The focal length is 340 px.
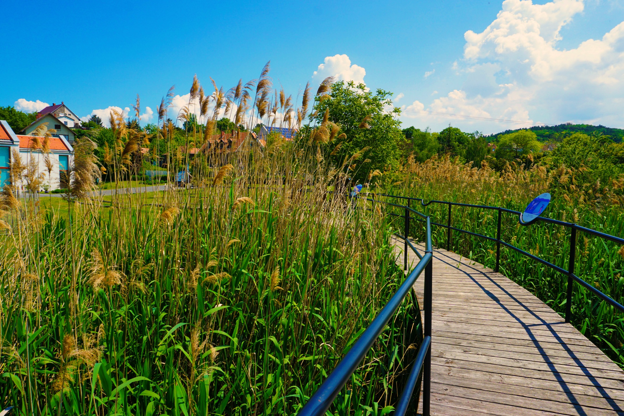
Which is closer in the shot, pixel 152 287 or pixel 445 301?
pixel 152 287

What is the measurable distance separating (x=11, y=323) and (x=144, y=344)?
0.77 m

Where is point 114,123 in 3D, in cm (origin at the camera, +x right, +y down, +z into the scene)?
(-160, -68, 274)

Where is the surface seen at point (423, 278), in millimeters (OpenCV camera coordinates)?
(1590, 1006, 4855)

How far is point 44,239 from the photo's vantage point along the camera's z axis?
348 cm

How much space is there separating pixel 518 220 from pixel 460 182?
275 centimetres

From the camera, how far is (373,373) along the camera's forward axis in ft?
8.27

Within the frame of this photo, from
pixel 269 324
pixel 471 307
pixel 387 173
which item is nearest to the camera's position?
pixel 269 324

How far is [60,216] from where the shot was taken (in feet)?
12.9

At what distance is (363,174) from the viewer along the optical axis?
14.7m

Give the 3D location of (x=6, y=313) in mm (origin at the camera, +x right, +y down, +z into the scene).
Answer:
(-1732, 599, 1920)

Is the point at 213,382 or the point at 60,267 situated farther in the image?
the point at 60,267

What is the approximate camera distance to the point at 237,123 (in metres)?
3.30

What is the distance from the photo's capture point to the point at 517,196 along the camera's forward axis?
772cm

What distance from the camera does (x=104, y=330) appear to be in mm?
1580

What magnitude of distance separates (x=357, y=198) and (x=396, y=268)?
1.04m

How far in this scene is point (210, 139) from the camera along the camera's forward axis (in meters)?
3.32

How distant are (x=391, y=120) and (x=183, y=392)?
14.1 metres

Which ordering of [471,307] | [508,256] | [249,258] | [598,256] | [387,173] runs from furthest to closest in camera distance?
[387,173] > [508,256] > [598,256] > [471,307] > [249,258]

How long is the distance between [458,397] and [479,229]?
489 centimetres

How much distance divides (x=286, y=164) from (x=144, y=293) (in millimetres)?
1594

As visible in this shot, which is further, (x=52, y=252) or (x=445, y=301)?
(x=445, y=301)

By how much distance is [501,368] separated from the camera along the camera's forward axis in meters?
2.65
